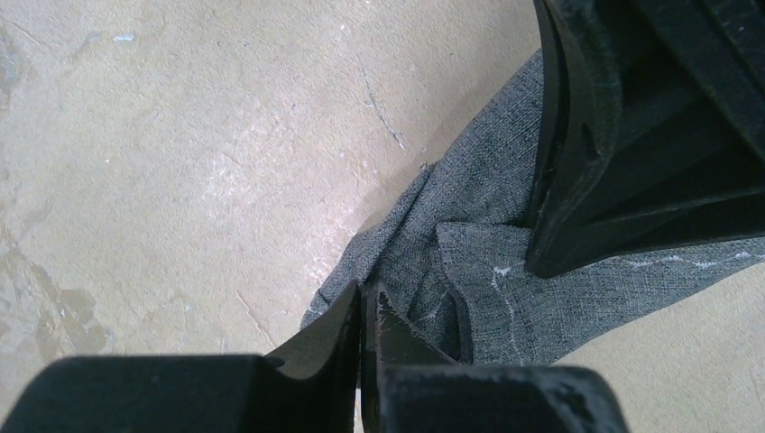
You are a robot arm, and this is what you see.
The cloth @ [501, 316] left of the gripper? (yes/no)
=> No.
